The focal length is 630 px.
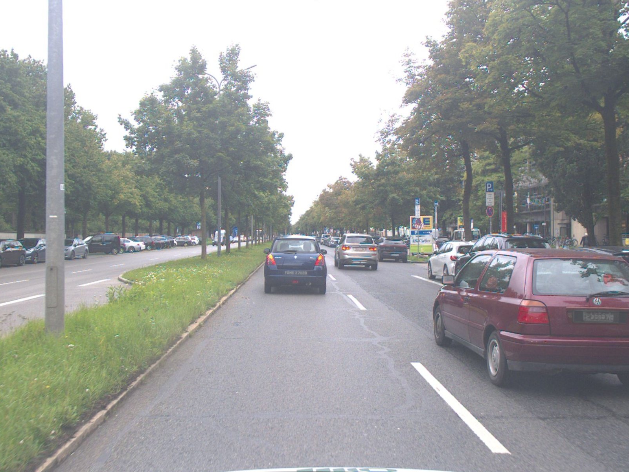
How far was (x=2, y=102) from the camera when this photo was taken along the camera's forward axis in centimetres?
3960

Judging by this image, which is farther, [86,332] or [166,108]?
[166,108]

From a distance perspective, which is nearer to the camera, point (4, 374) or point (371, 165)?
point (4, 374)

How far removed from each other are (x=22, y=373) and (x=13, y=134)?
3531 cm

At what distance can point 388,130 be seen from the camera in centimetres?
3269

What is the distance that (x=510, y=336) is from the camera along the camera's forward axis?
21.4ft

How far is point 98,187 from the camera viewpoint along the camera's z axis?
48.8 meters

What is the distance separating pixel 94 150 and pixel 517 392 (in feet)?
161

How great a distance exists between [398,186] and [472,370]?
42.4 metres

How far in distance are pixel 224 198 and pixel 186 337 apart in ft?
105

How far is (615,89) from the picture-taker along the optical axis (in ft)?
53.7

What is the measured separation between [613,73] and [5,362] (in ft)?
48.1

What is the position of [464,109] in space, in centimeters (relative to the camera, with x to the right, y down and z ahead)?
(536, -430, 2262)

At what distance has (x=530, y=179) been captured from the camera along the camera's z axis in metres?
75.7

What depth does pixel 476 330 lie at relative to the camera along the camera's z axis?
7362mm

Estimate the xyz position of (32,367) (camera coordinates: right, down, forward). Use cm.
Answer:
(-226, 100, 507)

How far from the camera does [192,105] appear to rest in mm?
28681

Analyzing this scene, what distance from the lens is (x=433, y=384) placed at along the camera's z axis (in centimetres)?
655

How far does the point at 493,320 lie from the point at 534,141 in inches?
735

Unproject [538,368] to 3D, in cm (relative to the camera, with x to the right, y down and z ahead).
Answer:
(202, 114, 574)

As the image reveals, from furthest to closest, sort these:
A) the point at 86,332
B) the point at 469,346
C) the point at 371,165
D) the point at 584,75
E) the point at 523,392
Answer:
the point at 371,165 > the point at 584,75 > the point at 469,346 > the point at 86,332 > the point at 523,392

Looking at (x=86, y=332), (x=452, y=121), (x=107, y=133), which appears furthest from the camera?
(x=107, y=133)

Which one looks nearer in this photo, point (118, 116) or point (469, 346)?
point (469, 346)
